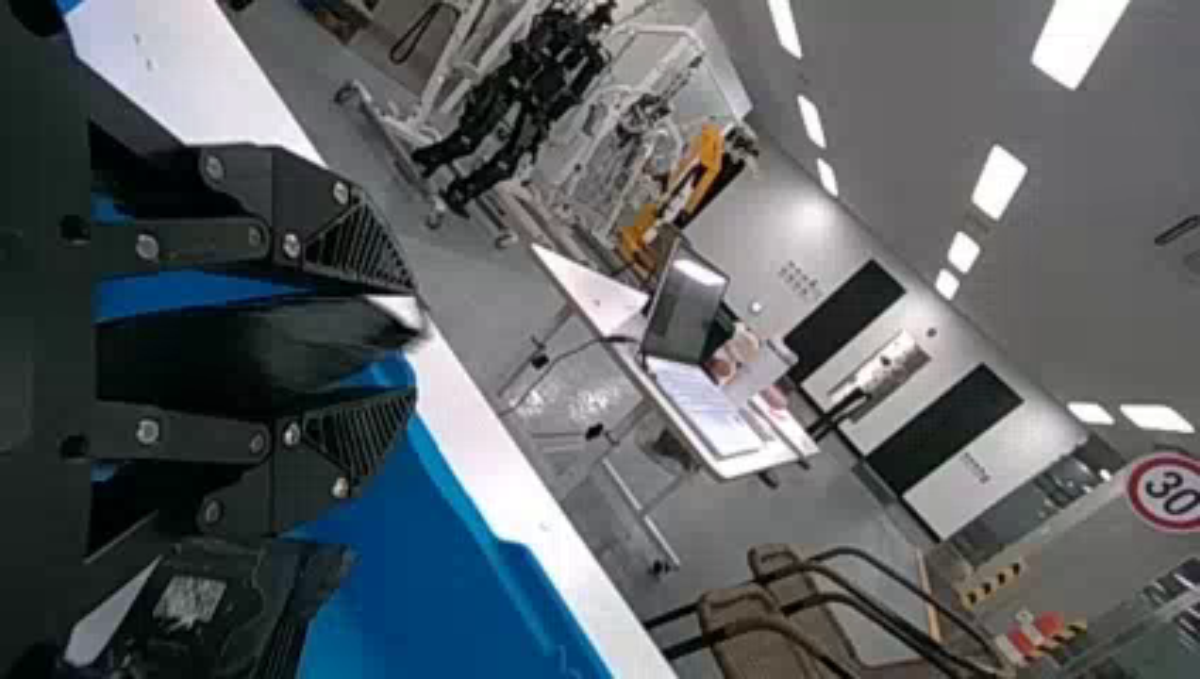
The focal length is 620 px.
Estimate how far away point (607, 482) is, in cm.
236.7
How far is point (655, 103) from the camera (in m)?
4.369
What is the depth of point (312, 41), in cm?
403.4
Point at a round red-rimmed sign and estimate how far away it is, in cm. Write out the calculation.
Position in the image: (1164, 476)
Edge pixels: (1163, 454), (1163, 530)
Size in pixels = 530 - 454 = 76 px
True size ≈ 45.6 cm
Depth = focal length * true size / size in pixels = 620 * 45.6 / 76 = 372.0 cm
